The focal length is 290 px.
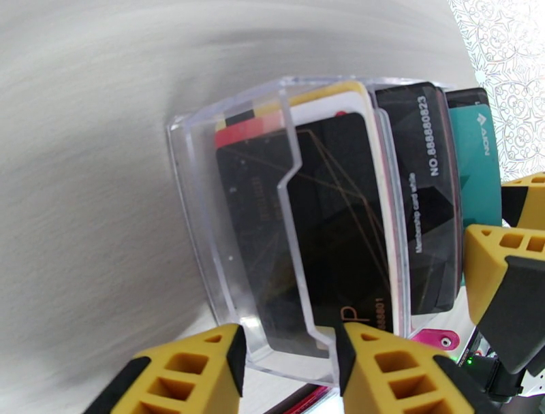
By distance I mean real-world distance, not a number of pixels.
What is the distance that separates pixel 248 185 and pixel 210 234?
2.6 centimetres

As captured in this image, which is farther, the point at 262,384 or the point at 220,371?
the point at 262,384

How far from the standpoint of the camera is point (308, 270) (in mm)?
87

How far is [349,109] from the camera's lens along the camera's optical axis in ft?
0.245

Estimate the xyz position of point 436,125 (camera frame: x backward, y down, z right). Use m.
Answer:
(-0.084, -0.027, 0.053)

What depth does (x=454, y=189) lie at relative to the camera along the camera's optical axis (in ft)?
0.287

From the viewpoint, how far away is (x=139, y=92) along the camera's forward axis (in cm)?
8.6

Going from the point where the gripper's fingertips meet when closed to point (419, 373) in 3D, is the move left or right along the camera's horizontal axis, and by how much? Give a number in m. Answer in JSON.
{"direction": "right", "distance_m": 0.032}

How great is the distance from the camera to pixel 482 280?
84mm

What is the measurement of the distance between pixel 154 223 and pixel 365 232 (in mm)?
68

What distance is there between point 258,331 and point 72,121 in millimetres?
102

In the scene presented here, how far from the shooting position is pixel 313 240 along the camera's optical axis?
0.085 meters

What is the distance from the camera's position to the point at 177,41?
0.094 m

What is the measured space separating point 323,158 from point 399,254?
1.45 inches

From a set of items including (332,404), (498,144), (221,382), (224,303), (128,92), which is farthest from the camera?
(498,144)

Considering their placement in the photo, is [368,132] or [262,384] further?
[262,384]

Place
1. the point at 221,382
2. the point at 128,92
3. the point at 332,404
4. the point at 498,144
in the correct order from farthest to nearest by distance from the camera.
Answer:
the point at 498,144 > the point at 332,404 > the point at 128,92 > the point at 221,382

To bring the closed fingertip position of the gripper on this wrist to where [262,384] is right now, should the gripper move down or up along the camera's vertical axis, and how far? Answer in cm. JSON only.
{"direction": "down", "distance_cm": 3.8}

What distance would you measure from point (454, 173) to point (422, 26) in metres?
0.308

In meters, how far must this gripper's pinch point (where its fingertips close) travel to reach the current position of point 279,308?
0.013

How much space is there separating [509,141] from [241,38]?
58.3 centimetres

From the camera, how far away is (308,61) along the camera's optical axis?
5.48 inches

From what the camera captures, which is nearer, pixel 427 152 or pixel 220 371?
pixel 220 371

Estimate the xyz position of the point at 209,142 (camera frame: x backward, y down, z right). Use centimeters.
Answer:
(-9.3, -2.1, -2.4)

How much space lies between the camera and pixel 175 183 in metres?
0.096

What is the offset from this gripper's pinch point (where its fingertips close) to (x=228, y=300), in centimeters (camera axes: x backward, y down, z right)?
(-1.5, -1.1, -2.3)

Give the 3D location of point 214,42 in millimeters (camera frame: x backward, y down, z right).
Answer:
(-104, -69, -28)
